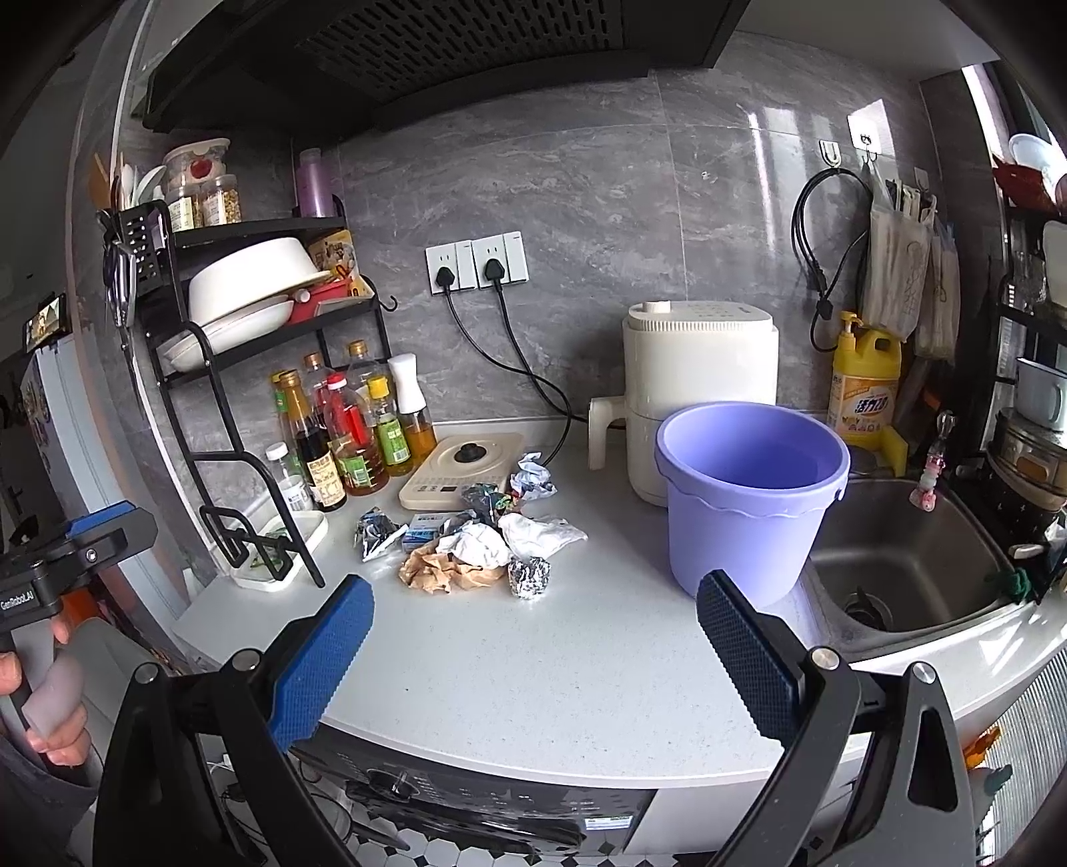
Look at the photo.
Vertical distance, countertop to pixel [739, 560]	8.5 cm
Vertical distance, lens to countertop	33.8 cm
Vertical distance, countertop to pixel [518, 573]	3.6 cm
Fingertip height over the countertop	24.6 cm
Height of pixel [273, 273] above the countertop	39.5 cm
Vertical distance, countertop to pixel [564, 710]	0.0 cm
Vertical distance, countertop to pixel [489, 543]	4.7 cm
